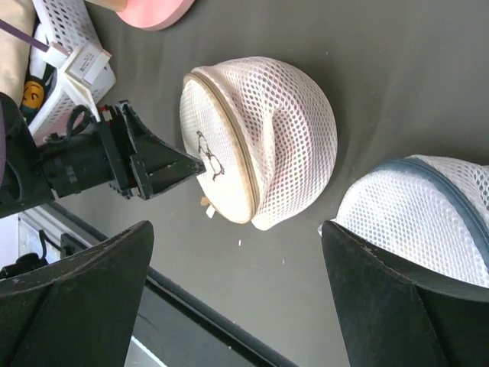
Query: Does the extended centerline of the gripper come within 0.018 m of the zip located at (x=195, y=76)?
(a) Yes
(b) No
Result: (b) No
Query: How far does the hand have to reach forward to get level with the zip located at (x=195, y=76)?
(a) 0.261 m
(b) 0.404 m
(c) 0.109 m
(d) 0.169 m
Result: (d) 0.169 m
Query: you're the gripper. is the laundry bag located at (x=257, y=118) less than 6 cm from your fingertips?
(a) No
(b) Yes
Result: (a) No
